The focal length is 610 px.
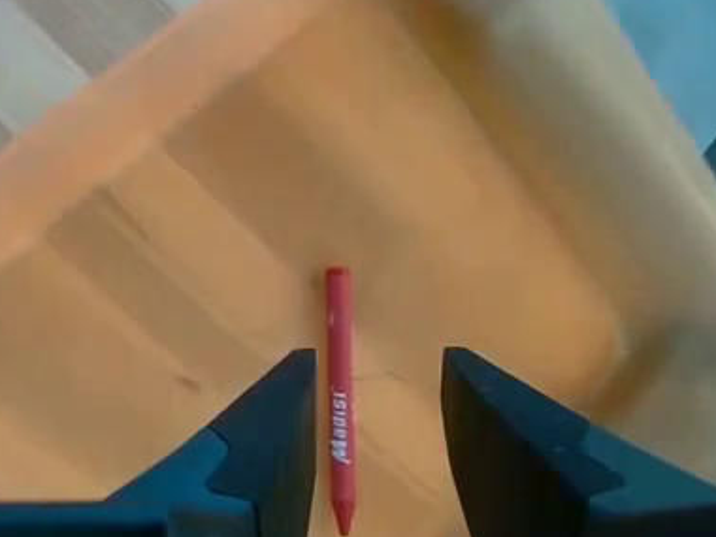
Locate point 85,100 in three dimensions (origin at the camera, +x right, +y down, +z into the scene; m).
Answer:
(-0.080, -0.049, 0.177)

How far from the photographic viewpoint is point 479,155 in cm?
21.8

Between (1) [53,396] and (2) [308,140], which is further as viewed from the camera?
(2) [308,140]

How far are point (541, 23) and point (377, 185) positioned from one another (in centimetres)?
6.9

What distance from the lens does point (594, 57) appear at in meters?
0.172

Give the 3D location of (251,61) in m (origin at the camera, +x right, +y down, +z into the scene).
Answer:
(-0.034, -0.065, 0.192)

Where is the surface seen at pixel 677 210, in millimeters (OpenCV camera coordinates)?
(97, -18, 192)

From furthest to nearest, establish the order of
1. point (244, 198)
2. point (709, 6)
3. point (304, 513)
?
point (709, 6)
point (244, 198)
point (304, 513)

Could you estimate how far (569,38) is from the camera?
0.172 m

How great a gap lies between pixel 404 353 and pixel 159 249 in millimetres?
87

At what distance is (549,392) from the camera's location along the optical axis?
0.228 m

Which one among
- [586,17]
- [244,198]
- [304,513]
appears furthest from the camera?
[244,198]

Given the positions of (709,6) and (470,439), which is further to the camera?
(709,6)

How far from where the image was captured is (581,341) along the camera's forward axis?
9.15 inches

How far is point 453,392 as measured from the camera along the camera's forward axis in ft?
0.330

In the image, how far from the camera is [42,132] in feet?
0.568

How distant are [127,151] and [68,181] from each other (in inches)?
0.75

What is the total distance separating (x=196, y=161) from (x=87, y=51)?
0.146 ft

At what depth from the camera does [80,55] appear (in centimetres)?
17.6

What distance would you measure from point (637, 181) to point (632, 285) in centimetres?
5.4

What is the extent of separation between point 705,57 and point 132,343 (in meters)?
1.429

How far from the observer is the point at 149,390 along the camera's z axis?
0.601ft
